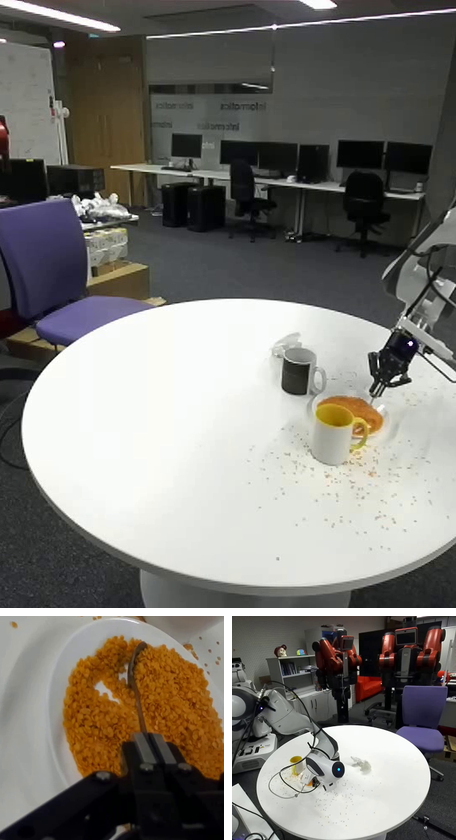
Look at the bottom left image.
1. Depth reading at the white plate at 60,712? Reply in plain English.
From the look of it, the white plate at 60,712 is 19.2 centimeters from the camera.
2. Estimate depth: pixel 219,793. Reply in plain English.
The image puts pixel 219,793 at a depth of 10.8 centimeters.
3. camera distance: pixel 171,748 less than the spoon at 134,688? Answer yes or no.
Yes
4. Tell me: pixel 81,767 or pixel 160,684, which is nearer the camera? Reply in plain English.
Out of pixel 81,767 and pixel 160,684, closest to the camera is pixel 81,767.
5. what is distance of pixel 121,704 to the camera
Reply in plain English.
Pixel 121,704 is at a depth of 23.4 centimeters.
